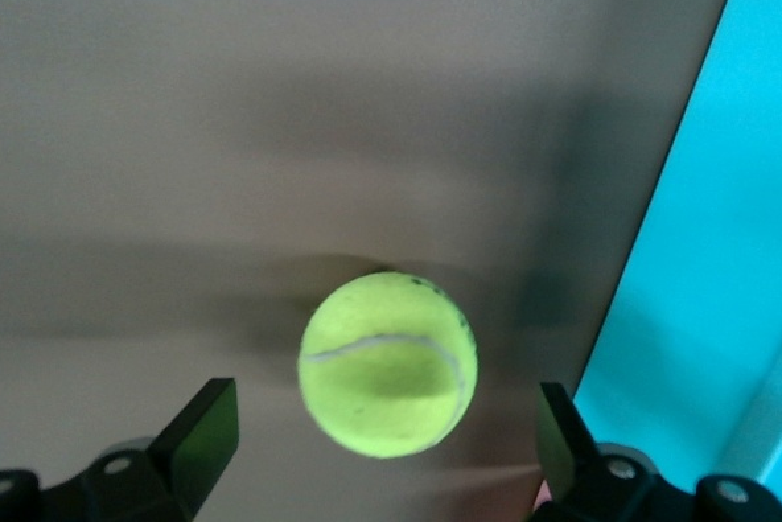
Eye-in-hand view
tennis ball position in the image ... column 389, row 365
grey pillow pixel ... No grey pillow in this image
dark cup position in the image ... Not in this picture
